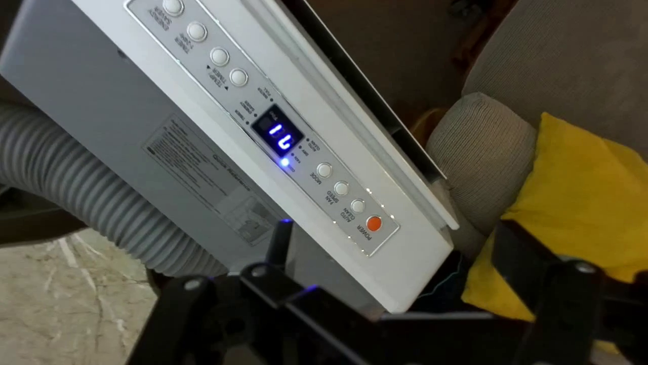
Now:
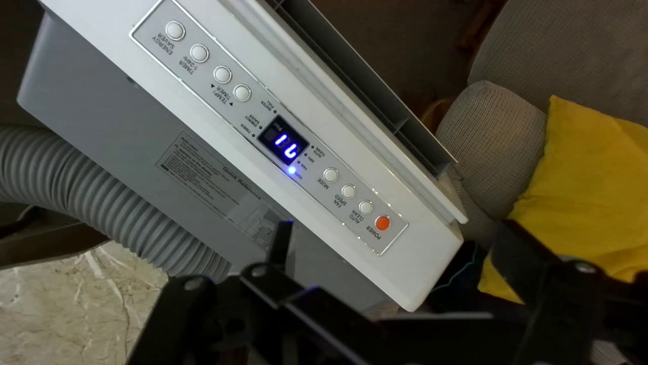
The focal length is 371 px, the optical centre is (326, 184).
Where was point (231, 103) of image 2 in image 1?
[226, 87]
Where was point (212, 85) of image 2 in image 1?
[208, 66]
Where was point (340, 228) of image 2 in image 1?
[330, 226]
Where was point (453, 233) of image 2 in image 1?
[444, 239]
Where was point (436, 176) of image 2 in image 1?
[431, 180]
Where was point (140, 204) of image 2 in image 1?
[123, 190]
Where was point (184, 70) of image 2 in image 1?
[179, 48]
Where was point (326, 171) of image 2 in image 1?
[320, 166]
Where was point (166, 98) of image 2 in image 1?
[159, 76]
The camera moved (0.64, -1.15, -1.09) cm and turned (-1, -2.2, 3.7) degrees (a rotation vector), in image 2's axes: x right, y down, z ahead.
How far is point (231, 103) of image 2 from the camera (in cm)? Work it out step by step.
Same point in image 1: (226, 87)
Lens distortion: small
Corrected for the turn = (226, 87) rotated by (1, 2.2, -3.7) degrees = (235, 87)
Disparity in y = 87 - 103 = -16 px
Pixels from centre = 87 - 184 = -97 px
Depth = (focal length * move down - pixels from centre * move ahead) / disparity = (371 * (-1.15) - (-97) * (-1.09)) / (-16) = (-426.65 - 105.73) / (-16) = -532.38 / (-16) = 33.3 cm
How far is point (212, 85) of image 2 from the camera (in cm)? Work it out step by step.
Same point in image 1: (208, 66)
Lens distortion: small
Corrected for the turn = (208, 66) rotated by (1, 2.2, -3.7) degrees = (215, 68)
Disparity in y = 68 - 85 = -17 px
Pixels from centre = 68 - 184 = -116 px
Depth = (focal length * move down - pixels from centre * move ahead) / disparity = (371 * (-1.15) - (-116) * (-1.09)) / (-17) = (-426.65 - 126.44) / (-17) = -553.09 / (-17) = 32.5 cm
